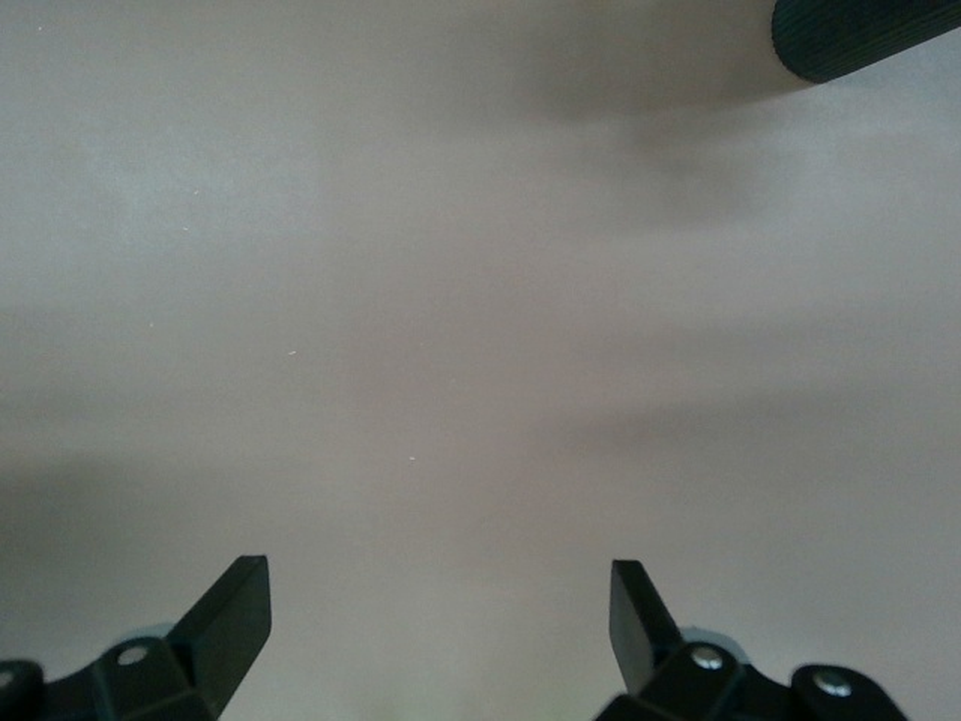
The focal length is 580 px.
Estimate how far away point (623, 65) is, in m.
0.502
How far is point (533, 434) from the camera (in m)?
0.571
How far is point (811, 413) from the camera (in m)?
0.575
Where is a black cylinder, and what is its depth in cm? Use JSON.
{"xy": [826, 38], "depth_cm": 43.7}
